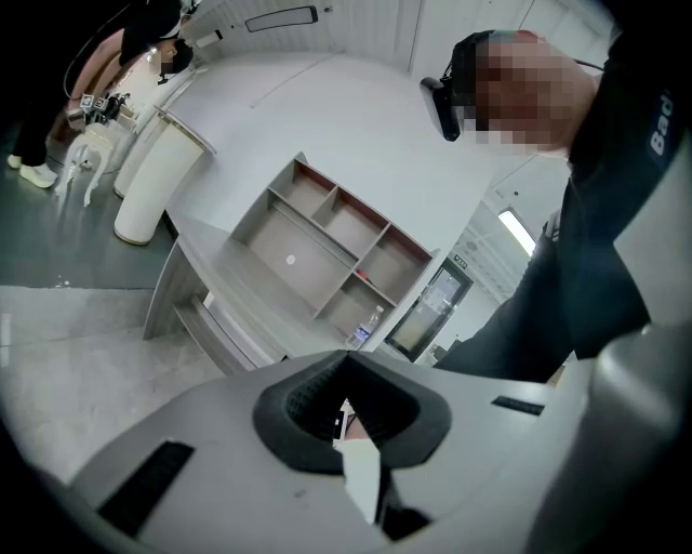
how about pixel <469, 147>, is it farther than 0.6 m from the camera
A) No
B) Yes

B) Yes

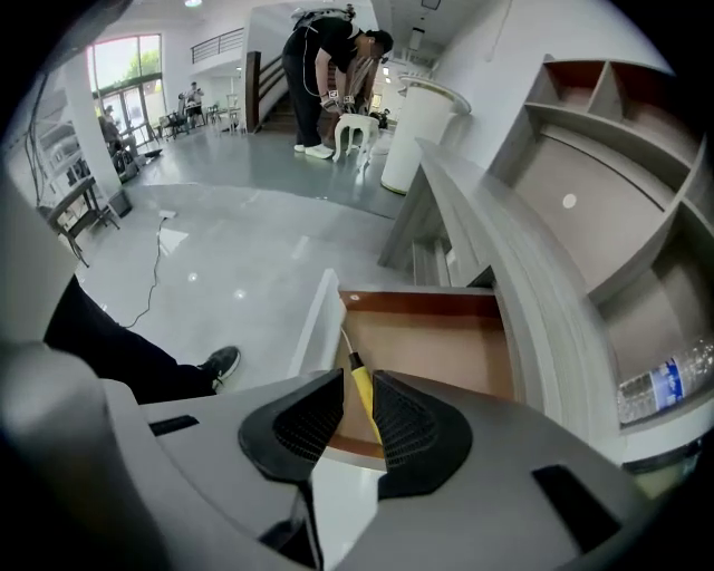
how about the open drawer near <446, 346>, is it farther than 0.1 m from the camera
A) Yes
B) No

A) Yes

